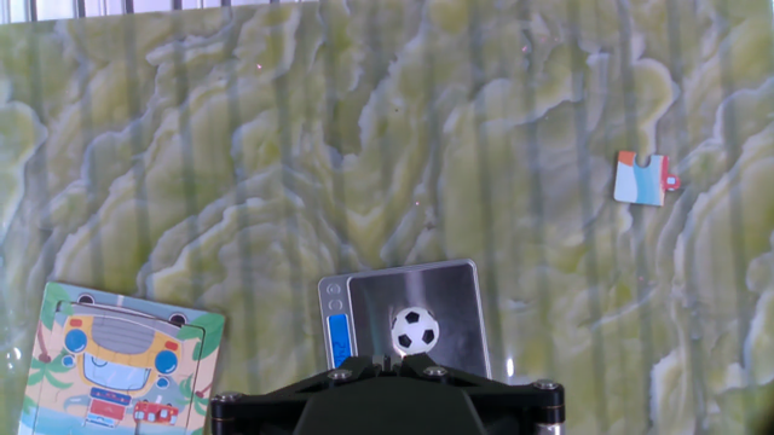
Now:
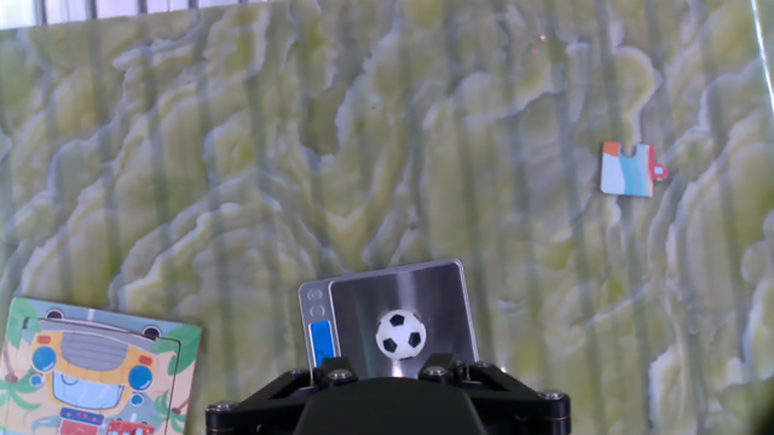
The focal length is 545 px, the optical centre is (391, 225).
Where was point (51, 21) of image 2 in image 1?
[88, 14]
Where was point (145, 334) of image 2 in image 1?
[172, 320]
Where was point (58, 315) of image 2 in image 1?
[89, 300]
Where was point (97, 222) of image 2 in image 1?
[128, 212]
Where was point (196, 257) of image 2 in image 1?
[221, 249]
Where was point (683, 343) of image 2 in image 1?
[686, 347]
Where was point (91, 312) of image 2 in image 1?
[120, 298]
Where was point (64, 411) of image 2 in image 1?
[94, 391]
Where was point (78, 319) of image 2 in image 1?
[107, 304]
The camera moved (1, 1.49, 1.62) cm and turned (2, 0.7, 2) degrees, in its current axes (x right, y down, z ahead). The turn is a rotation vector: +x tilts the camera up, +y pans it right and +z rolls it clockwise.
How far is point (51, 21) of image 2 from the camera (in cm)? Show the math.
In image 1: (88, 14)
Lens distortion: small
Corrected for the turn = (88, 14) rotated by (-2, -0.7, -2) degrees = (76, 45)
Disparity in x = 76 − 51 = 25 px
Pixels from centre = 76 − 391 = -315 px
Depth = (focal length × move right − pixels from centre × move ahead) / disparity = (545 × 1 − (-315) × 1.62) / 25 = (545 − (-510.3)) / 25 = 1055.3 / 25 = 42.2 cm
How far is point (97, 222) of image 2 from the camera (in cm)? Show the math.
In image 1: (128, 212)
Lens distortion: small
Corrected for the turn = (128, 212) rotated by (-2, -0.7, -2) degrees = (120, 240)
Disparity in x = 120 − 97 = 23 px
Pixels from centre = 120 − 391 = -271 px
Depth = (focal length × move right − pixels from centre × move ahead) / disparity = (545 × 1 − (-271) × 1.62) / 23 = (545 − (-439.02)) / 23 = 984.02 / 23 = 42.8 cm
